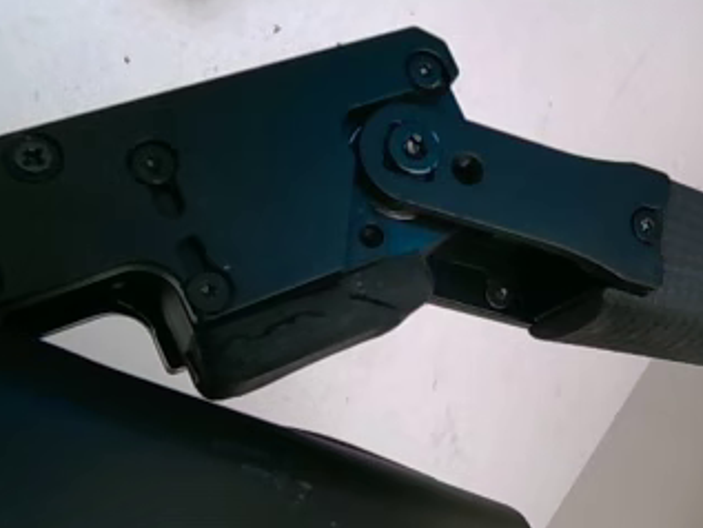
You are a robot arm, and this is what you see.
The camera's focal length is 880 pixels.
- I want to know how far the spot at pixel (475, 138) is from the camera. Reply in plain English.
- The distance between the camera and the spot at pixel (475, 138) comes out to 0.091 meters.
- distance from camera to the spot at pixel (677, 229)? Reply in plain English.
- From where the picture was taken, the spot at pixel (677, 229) is about 0.097 meters away.
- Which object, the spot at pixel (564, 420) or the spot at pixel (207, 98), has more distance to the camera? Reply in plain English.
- Between the spot at pixel (564, 420) and the spot at pixel (207, 98), the more distant from the lens is the spot at pixel (564, 420).
